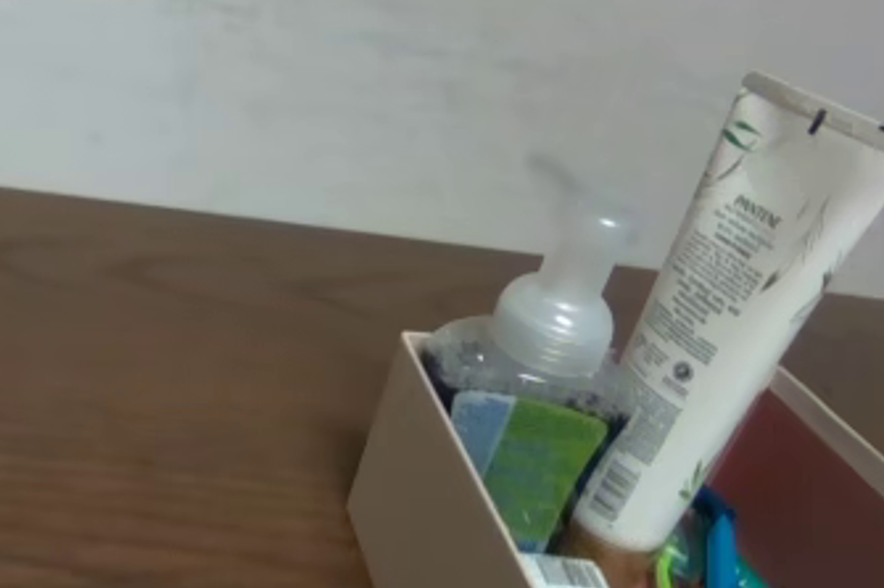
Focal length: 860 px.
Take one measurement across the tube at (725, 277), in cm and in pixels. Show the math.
Physical size ≈ 17.4 cm
Opposite edges: (577, 504), (838, 107)
Size in pixels = √((838 − 577)² + (504 − 107)²) = 475 px
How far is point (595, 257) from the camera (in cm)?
28.4
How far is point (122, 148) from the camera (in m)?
0.58
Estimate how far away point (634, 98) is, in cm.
63.8
